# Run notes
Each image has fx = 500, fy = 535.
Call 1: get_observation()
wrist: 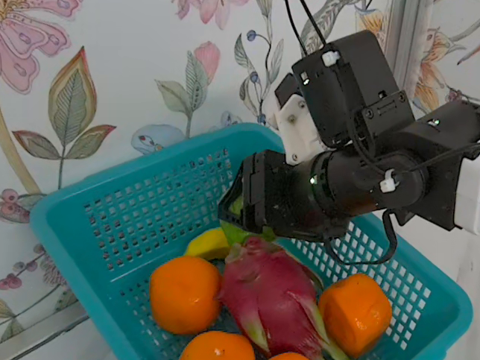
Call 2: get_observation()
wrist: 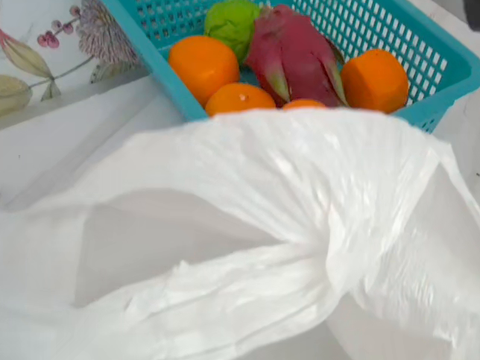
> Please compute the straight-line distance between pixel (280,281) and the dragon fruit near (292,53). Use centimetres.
37.1 cm
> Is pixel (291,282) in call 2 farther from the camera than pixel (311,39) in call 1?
no
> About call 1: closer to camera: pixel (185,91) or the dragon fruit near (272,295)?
the dragon fruit near (272,295)
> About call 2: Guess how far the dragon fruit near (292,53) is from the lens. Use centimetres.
49.8 cm
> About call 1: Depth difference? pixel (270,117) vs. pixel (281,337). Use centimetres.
22.5 cm
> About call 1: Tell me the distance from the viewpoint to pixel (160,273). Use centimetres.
51.5 cm
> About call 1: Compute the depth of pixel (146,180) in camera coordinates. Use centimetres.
57.1 cm
